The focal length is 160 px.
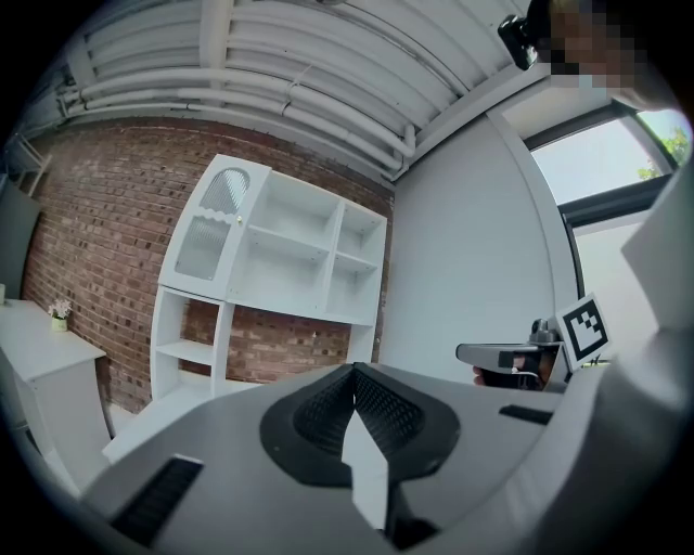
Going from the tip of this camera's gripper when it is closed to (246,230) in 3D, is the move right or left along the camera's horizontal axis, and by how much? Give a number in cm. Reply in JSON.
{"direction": "left", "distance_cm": 44.9}

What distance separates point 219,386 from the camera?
1.765 feet

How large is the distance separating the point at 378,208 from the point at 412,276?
0.706 metres

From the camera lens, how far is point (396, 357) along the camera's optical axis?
1.047 metres

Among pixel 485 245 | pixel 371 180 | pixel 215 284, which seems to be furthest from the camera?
pixel 371 180

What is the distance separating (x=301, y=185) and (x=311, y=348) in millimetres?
948

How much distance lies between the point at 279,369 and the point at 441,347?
939mm

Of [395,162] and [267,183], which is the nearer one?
[267,183]

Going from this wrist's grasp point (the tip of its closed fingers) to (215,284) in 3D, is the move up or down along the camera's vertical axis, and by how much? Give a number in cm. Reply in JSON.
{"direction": "up", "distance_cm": 3.5}

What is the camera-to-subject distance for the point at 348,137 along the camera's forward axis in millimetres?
974

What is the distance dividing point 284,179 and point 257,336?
86.8 centimetres

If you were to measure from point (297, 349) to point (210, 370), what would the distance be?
523mm

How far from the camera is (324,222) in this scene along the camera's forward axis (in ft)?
3.367

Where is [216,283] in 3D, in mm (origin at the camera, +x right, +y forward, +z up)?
(-502, 522, -14)

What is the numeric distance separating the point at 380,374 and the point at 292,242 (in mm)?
729

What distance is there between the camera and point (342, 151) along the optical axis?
43.54 inches

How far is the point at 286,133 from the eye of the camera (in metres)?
1.021

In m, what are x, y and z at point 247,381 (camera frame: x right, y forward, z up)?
(-0.582, 0.766, -0.587)

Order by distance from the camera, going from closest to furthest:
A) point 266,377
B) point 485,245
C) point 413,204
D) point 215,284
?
point 215,284 → point 485,245 → point 266,377 → point 413,204

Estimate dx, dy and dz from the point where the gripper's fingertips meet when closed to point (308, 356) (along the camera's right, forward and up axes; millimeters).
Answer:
(-261, 848, -429)

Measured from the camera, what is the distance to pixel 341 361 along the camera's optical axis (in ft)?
3.450

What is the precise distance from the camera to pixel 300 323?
3.169ft

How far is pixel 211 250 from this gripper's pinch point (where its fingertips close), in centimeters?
71.2

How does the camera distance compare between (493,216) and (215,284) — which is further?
(493,216)

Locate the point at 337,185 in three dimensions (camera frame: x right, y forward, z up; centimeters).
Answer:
(-8.9, 121.6, 76.2)

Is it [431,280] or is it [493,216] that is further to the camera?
[431,280]

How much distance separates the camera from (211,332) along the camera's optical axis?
0.722m
